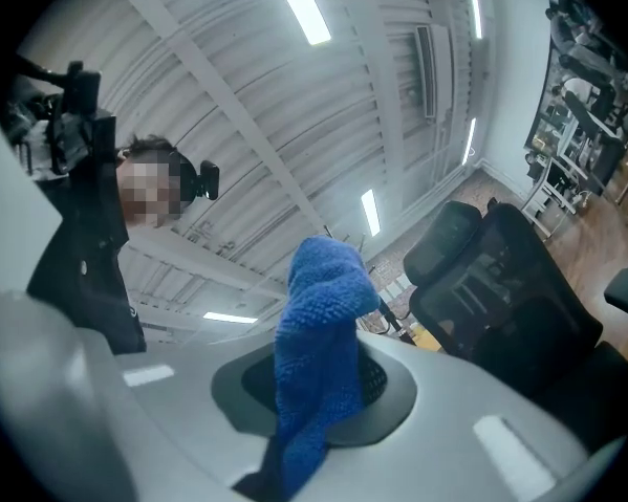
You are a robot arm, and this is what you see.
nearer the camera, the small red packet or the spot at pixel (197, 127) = No small red packet in view.
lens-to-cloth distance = 0.07 m.
